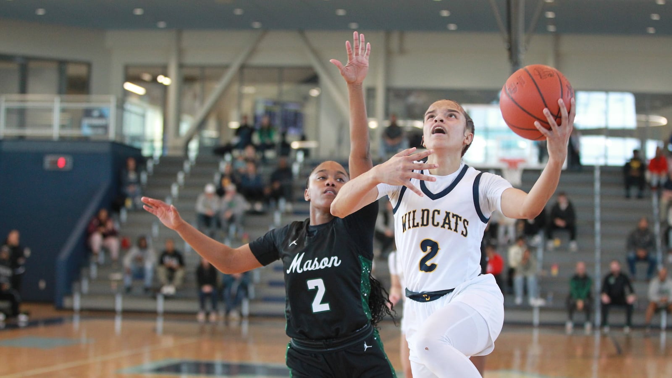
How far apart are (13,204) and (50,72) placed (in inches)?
229

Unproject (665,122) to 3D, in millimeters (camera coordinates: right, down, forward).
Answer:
(9728, -1953, 21719)

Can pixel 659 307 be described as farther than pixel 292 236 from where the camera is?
Yes

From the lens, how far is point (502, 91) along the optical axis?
12.6 ft

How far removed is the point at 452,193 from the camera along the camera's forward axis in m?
3.62

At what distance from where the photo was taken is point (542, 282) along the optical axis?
1627 cm

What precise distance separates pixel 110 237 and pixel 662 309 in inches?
479

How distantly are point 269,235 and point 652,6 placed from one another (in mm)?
16740

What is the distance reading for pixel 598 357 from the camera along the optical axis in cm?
1088

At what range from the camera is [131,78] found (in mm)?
23812

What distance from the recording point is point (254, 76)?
76.7ft

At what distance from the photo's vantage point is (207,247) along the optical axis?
4004mm

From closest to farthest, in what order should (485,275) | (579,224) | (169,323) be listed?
1. (485,275)
2. (169,323)
3. (579,224)

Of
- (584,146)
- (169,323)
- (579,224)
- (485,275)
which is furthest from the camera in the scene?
(584,146)

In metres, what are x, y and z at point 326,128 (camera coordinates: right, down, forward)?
(-0.31, -1.89, 22.89)

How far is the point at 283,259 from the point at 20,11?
19.3 meters

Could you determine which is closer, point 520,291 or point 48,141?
point 520,291

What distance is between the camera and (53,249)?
1873 centimetres

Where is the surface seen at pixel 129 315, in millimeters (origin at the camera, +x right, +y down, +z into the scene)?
(-4411, 2706, 15719)

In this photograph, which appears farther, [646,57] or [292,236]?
[646,57]

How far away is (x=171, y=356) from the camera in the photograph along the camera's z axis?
9953 mm

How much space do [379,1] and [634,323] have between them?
9.68 meters

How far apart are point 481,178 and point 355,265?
778mm
